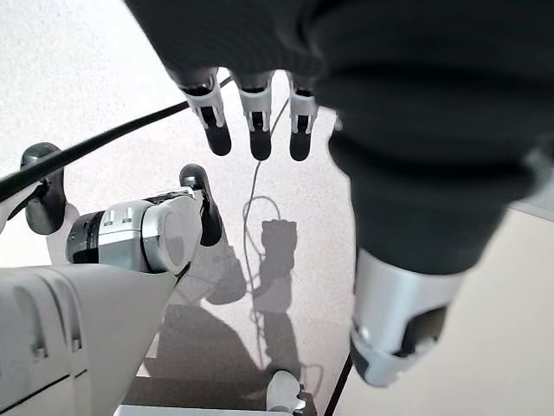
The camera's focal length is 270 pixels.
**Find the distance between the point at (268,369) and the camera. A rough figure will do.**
The estimated depth of the point at (268,369) from the camera is 75cm.

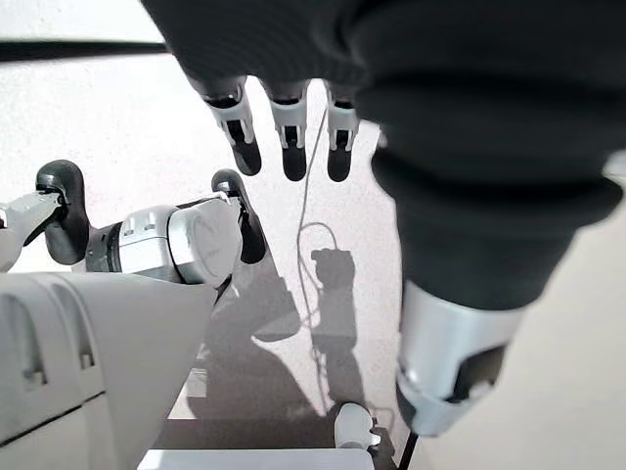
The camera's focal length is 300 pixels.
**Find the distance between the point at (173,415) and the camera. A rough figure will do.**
The estimated depth of the point at (173,415) from the camera is 71cm.

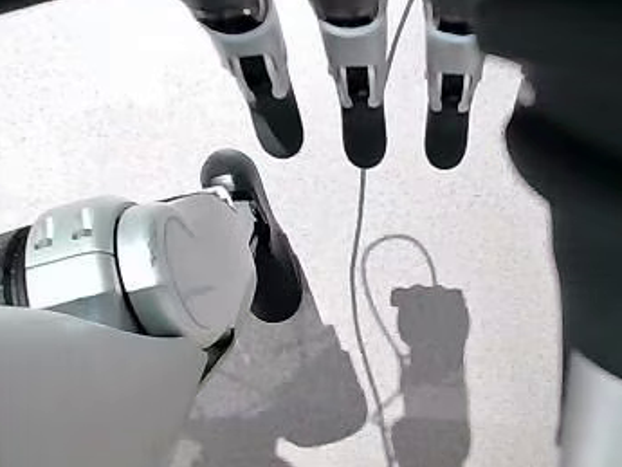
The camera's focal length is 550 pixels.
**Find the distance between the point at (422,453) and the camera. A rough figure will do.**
The estimated depth of the point at (422,453) from the camera is 66cm.

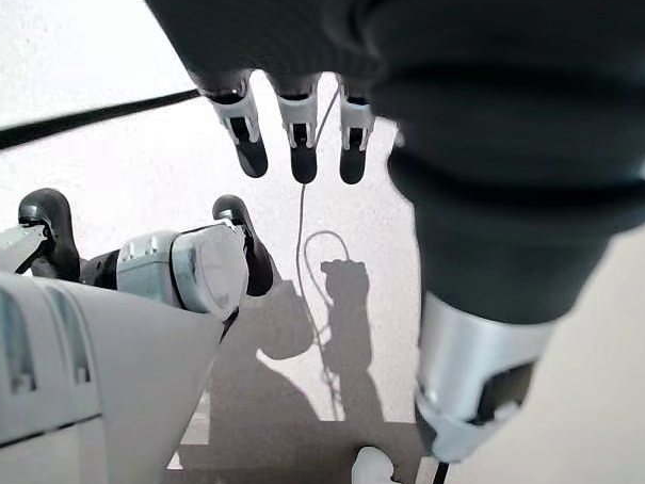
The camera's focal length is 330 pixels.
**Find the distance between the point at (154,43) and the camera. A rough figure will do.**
The estimated depth of the point at (154,43) from the camera is 55cm.

